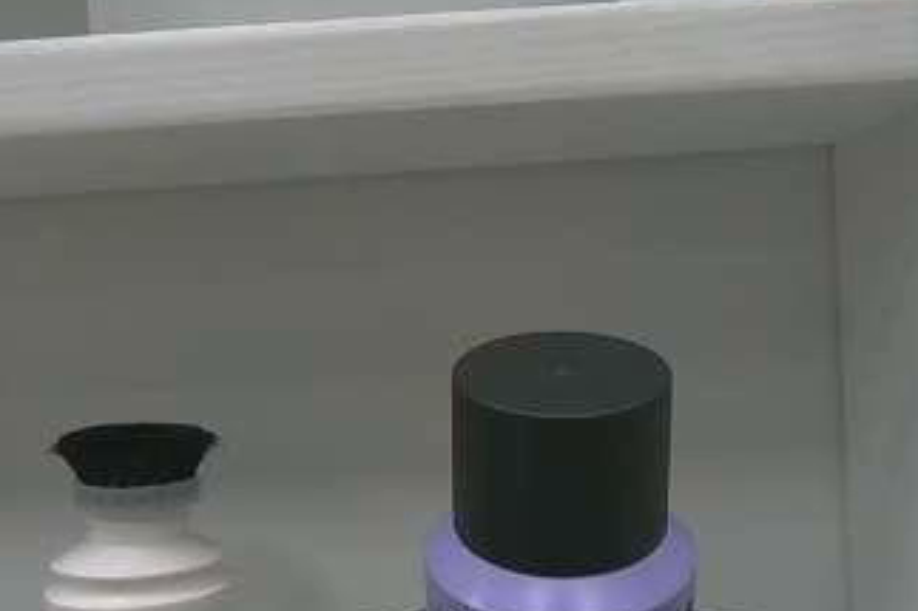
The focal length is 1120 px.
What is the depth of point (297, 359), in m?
0.30
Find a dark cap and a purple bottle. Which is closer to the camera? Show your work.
Dark cap: at (117, 453), depth ≈ 23.6 cm
Purple bottle: at (561, 566), depth ≈ 16.7 cm
Compare the depths: 16.7 < 23.6
Closer to the camera: purple bottle
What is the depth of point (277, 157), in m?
0.25
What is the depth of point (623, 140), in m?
0.26
